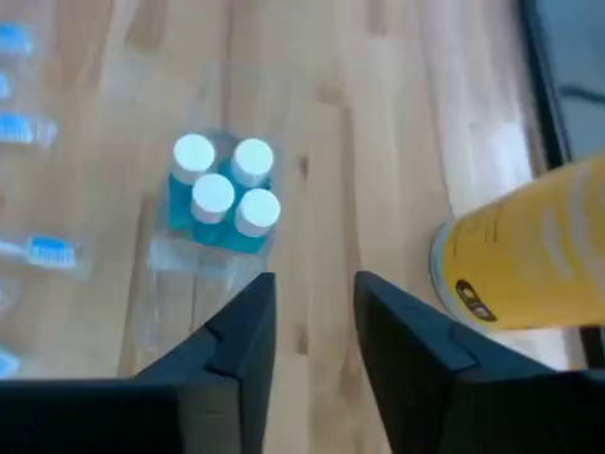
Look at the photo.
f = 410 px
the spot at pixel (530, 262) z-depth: 28.0 cm
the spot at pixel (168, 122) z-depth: 32.2 cm
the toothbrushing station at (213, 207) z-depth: 22.7 cm
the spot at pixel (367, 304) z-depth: 9.5 cm
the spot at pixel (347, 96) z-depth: 38.6 cm
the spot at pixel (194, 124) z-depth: 32.9 cm
